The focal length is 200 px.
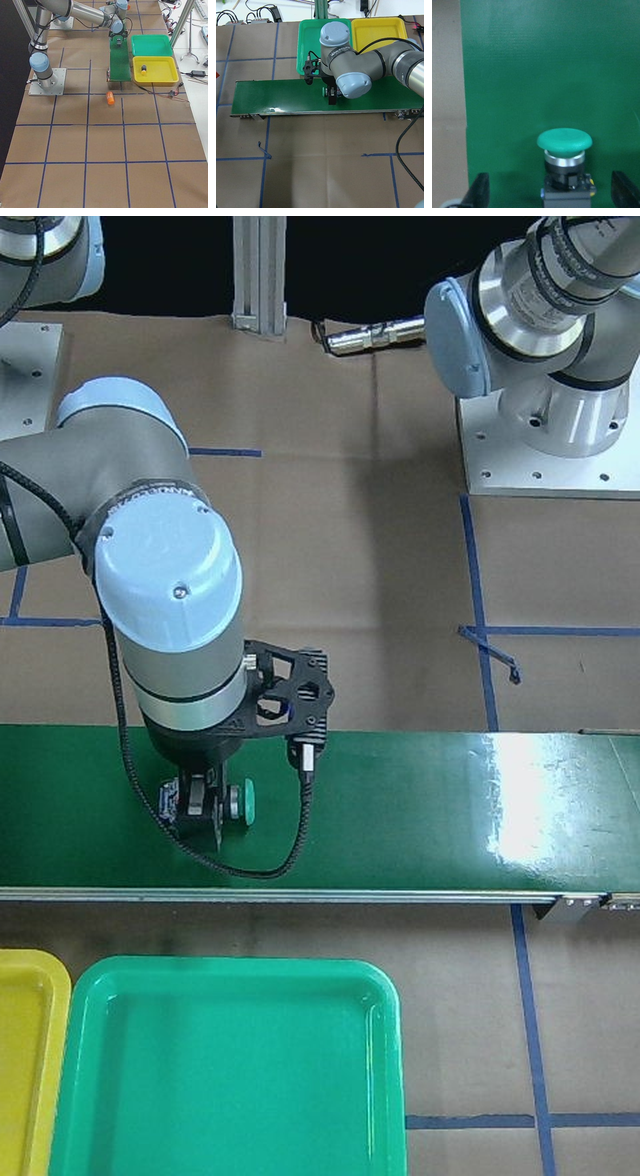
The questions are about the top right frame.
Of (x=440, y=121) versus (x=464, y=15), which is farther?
(x=440, y=121)

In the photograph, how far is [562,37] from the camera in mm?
145

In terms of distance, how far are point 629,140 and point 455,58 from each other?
0.194m

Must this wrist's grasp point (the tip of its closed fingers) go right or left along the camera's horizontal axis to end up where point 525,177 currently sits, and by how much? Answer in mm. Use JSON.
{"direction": "left", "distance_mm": 19}

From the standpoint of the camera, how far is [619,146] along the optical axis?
0.507 feet

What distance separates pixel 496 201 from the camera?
162 mm

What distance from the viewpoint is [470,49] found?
14.8 centimetres

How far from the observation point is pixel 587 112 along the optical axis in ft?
0.498

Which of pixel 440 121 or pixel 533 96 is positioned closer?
pixel 533 96

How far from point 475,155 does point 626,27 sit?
0.149 metres

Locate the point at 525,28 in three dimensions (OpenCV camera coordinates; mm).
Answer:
(-7, -55, 145)

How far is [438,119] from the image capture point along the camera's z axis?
234 mm

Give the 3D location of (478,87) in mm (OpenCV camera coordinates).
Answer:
(-43, -13, 151)

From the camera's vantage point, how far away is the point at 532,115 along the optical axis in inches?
6.02

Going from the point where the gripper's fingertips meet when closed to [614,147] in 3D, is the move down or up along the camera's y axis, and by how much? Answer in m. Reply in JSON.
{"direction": "up", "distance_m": 0.025}

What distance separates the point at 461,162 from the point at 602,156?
0.543 feet

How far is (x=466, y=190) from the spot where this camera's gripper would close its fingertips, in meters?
0.134

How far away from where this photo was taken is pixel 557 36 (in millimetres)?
145

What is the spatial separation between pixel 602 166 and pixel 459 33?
19.7 cm

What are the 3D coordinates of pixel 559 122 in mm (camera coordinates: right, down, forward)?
(18, 14, 153)

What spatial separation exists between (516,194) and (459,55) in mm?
159

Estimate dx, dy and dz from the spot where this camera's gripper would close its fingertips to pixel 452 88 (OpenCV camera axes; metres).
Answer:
(-0.106, -0.077, 0.069)

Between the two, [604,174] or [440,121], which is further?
[440,121]

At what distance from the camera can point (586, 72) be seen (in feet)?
0.485

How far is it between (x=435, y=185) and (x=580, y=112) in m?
0.203
